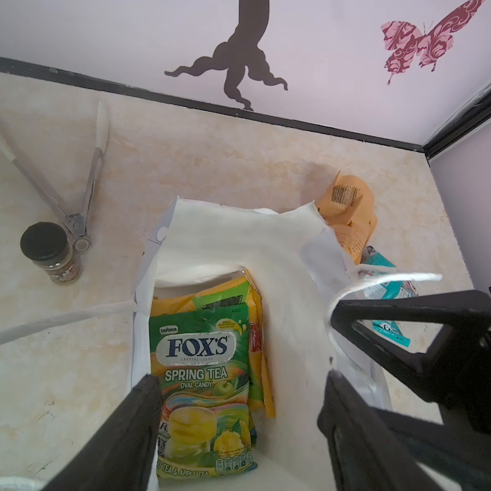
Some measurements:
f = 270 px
(1) does the green packet at pixel column 203, row 382 fall within 58 centimetres of gripper tips
Return a boolean.
Solution: True
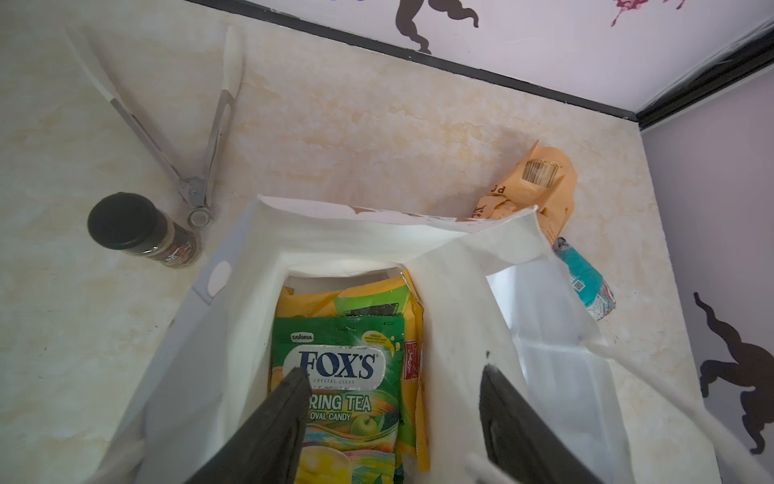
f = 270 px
(2) does the tan-orange packet at pixel column 541, row 180 fall within 70 centimetres of gripper tips
Return a boolean.
Solution: True
